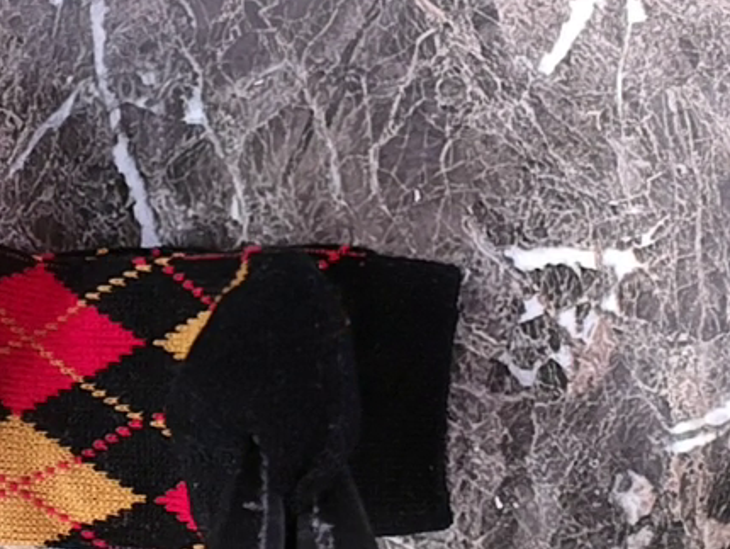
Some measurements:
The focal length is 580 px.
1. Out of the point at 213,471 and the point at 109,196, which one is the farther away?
Looks like the point at 109,196.
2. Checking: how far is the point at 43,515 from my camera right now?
116 millimetres.
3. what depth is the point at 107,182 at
That's 157 millimetres.
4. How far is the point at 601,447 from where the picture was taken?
About 149 millimetres.
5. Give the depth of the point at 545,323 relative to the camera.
That's 152 millimetres.
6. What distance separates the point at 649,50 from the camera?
That's 157 millimetres.
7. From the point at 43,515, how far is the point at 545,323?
Approximately 137 millimetres.
